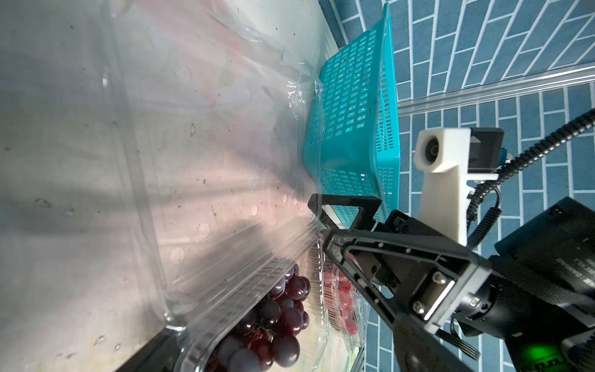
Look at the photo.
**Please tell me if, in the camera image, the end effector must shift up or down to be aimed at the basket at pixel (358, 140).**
Up.

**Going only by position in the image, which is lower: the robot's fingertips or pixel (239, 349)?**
Pixel (239, 349).

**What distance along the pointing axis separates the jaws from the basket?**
16.9 cm.

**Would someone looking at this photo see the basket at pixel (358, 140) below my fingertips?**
No.

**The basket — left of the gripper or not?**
No.

